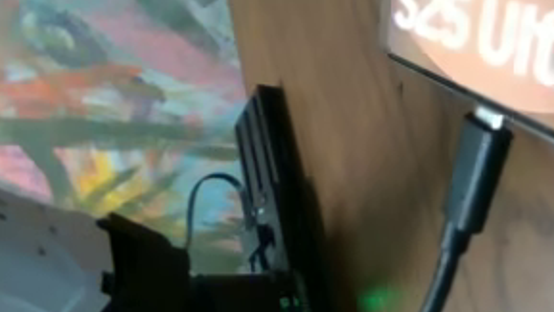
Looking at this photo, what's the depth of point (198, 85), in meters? 1.070 m
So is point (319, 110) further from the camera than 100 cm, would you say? no
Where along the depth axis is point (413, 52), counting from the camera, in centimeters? 13.5 cm
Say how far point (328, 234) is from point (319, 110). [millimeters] 100 mm
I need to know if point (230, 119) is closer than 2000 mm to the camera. yes
